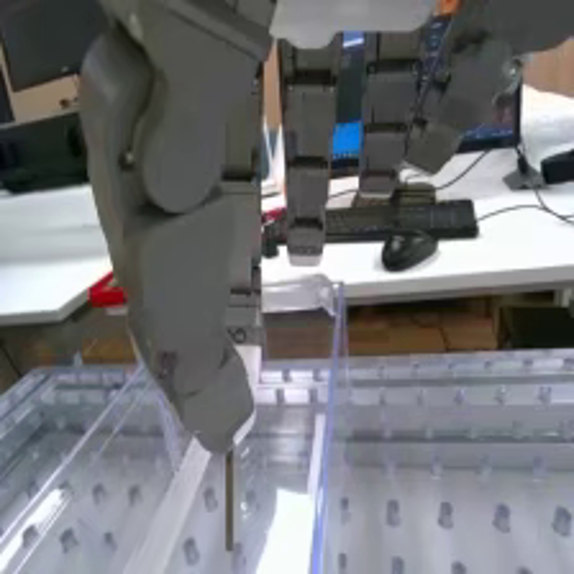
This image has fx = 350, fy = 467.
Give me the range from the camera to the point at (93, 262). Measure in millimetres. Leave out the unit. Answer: 867
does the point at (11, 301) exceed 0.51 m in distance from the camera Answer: Yes.
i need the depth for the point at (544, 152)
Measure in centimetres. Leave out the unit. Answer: 83.5
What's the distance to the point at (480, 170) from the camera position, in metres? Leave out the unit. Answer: 1.009
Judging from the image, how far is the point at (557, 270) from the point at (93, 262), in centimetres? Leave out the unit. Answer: 94.6
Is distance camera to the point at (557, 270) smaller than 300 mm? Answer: No.
